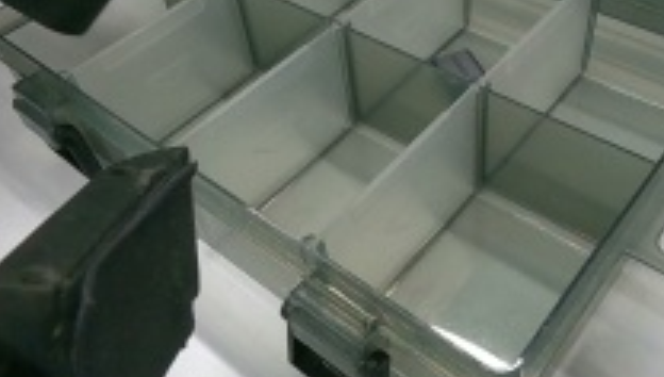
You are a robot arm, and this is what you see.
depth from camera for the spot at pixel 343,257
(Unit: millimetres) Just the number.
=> 161
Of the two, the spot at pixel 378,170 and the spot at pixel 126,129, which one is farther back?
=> spot at pixel 378,170
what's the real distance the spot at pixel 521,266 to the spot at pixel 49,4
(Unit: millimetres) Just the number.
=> 151
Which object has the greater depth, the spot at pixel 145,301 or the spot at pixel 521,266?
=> spot at pixel 521,266
